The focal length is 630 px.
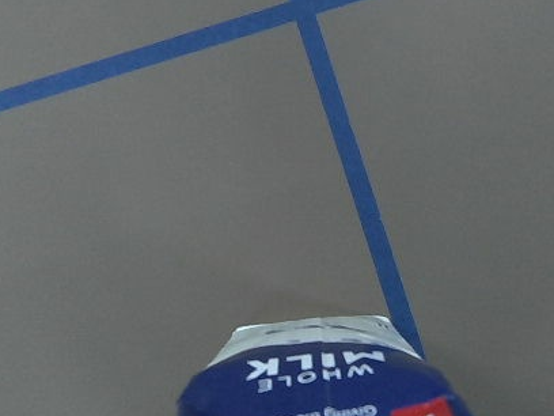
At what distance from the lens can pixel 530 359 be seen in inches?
11.62

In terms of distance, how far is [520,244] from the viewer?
299 millimetres

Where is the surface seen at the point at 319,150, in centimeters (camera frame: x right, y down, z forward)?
(2.1, -2.8, 30.7)

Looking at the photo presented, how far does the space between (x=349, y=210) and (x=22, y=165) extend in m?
0.161

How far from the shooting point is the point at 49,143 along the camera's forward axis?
31.2 centimetres

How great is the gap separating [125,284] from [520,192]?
195 mm

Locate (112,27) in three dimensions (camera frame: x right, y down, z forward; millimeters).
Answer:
(-81, -89, 316)

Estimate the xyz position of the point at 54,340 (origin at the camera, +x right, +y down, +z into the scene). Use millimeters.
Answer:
(-106, 64, 305)

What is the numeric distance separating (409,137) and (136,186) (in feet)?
0.442

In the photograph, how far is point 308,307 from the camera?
0.301 meters

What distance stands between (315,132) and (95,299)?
0.133 m

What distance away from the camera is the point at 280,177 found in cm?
30.6

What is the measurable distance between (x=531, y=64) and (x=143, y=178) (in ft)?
0.647

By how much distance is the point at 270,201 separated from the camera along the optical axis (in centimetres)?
30.6

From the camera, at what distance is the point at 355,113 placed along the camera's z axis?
307 millimetres

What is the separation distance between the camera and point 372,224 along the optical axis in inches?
11.92

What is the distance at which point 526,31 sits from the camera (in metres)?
0.307

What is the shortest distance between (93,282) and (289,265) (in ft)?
0.312
